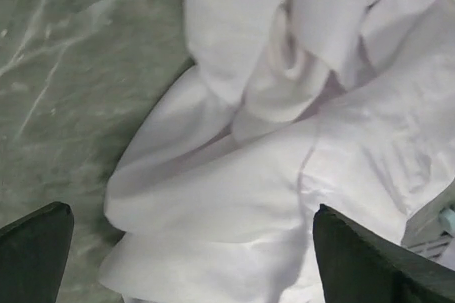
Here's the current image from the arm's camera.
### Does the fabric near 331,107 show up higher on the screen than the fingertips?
Yes.

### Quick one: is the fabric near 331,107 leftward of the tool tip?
no

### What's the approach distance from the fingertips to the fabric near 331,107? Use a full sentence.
Along where the gripper points, the separation between its tips and the fabric near 331,107 is 12cm.

